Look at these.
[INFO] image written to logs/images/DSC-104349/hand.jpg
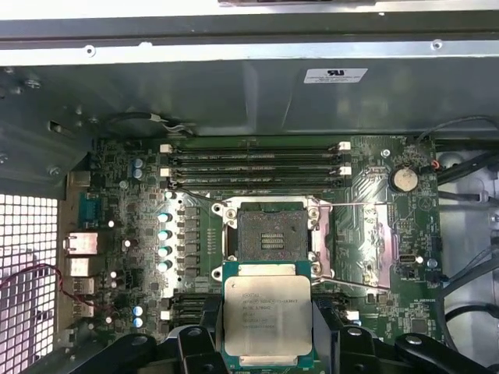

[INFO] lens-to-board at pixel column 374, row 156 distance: 26.7 centimetres.
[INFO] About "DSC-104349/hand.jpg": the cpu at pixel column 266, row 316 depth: 15.2 centimetres.
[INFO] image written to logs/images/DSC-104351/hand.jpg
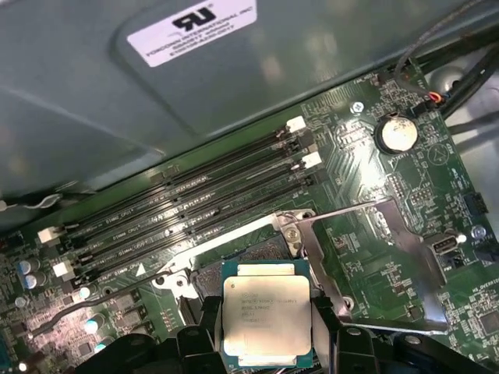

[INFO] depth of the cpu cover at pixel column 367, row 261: 17.9 centimetres.
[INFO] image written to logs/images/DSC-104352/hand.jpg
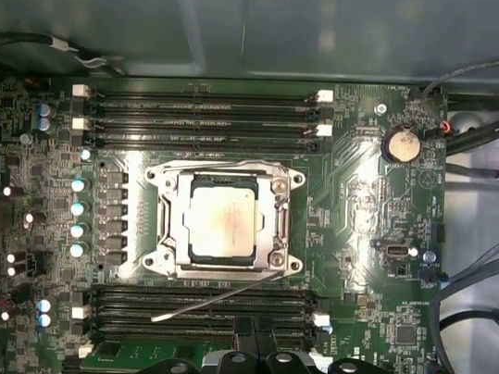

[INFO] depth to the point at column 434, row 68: 21.5 centimetres.
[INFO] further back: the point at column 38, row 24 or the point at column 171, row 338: The point at column 171, row 338.
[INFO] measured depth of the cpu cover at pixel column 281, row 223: 23.1 centimetres.
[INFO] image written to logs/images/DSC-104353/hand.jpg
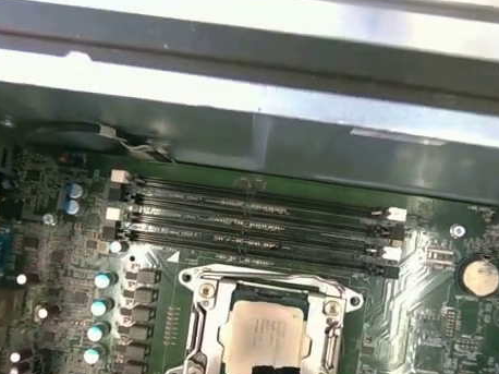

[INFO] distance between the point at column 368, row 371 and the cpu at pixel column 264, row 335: 6.3 centimetres.
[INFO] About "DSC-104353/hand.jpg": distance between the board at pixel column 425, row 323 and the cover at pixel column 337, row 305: 5.2 centimetres.
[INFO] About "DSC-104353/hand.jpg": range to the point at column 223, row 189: 24.2 centimetres.
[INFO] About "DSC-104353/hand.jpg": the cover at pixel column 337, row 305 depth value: 23.0 centimetres.
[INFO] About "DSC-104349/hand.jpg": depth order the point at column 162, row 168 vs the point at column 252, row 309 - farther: The point at column 162, row 168.
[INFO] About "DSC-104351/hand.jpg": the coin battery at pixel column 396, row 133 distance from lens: 17.3 centimetres.
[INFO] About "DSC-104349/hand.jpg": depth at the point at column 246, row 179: 26.6 centimetres.
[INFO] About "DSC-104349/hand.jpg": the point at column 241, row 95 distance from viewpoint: 18.9 centimetres.
